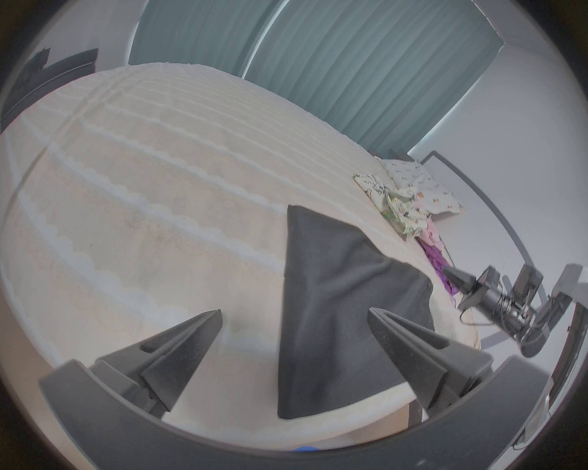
Query: What's the range from the camera to point column 213, row 206, in m? Number only.
Result: 0.156
Query: Which is closer to the camera if you compare point column 429, row 198 and point column 426, row 143?
Result: point column 429, row 198
Query: I'd like the distance from the camera to point column 307, row 151. Measure in m. Number only.
Result: 0.393
